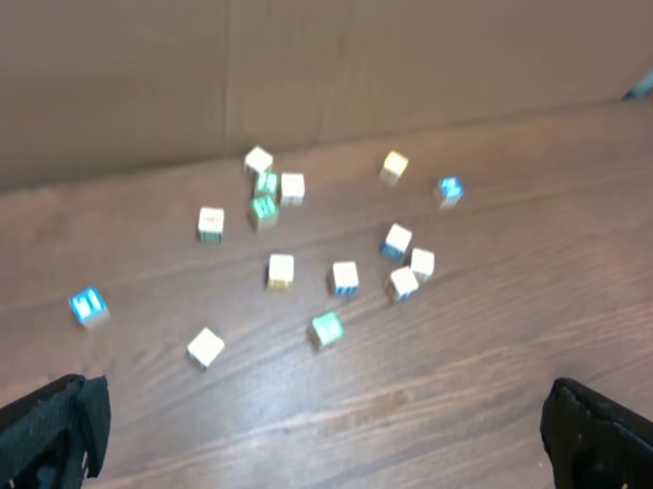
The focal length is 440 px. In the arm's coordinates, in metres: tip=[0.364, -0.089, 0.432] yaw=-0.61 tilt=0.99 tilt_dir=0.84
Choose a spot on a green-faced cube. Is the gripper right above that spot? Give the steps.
Green-faced cube: pixel (328, 330)
Spot straight below the gripper: (232, 475)
Gap right in the picture ≈ 0.099 m
Gap up in the picture ≈ 0.157 m
Picture right, in the arm's axes = (cos(yaw), sin(yaw)) = (cos(-0.61), sin(-0.61)) = (0.820, -0.573)
Picture up, in the arm's axes = (-sin(yaw), cos(yaw)) = (0.573, 0.820)
Move = gap right × picture right + gap up × picture up = 0.099 × (0.820, -0.573) + 0.157 × (0.573, 0.820) = (0.171, 0.072) m
New position = tip + move = (0.364, -0.089) + (0.171, 0.072) = (0.535, -0.017) m
Distance to move = √(0.171² + 0.072²) = 0.186 m
Lined up (within 0.02 m)? 0.186 ≥ 0.02, so no
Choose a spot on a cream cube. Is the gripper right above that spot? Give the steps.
Cream cube: pixel (207, 345)
Spot straight below the gripper: (232, 475)
Gap right in the picture ≈ -0.041 m
Gap up in the picture ≈ 0.130 m
Picture right, in the arm's axes = (cos(yaw), sin(yaw)) = (cos(-0.61), sin(-0.61)) = (0.820, -0.573)
Picture up, in the arm's axes = (-sin(yaw), cos(yaw)) = (0.573, 0.820)
Move = gap right × picture right + gap up × picture up = -0.041 × (0.820, -0.573) + 0.130 × (0.573, 0.820) = (0.041, 0.130) m
New position = tip + move = (0.364, -0.089) + (0.041, 0.130) = (0.405, 0.041) m
Distance to move = √(0.041² + 0.130²) = 0.136 m
Lined up (within 0.02 m)? 0.136 ≥ 0.02, so no
